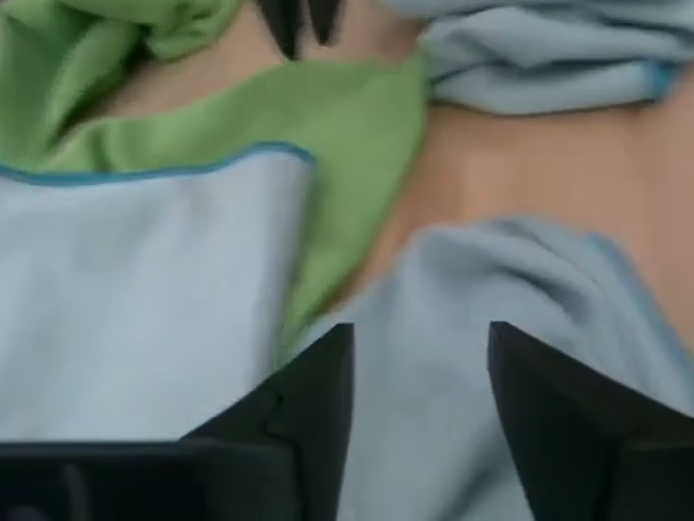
Camera-to-crumpled blue towel at x=522, y=313 range? Report lengths in inches. Round it. Answer: 5
For the log: distance between the crumpled blue towel at x=522, y=313 and the point at x=417, y=481? Report lengths in inches. Round it. Answer: 2
From where the camera sits, does the point at x=6, y=177 lie nearer than the point at x=417, y=481? Answer: nope
distance camera the point at x=135, y=356
Report lengths in inches. Round it. Answer: 8
distance from the point at x=28, y=345 to the point at x=599, y=31? Report lengths in inches. Round it. Answer: 11
The point at x=599, y=31 closer than 3 inches to the lens? Answer: nope
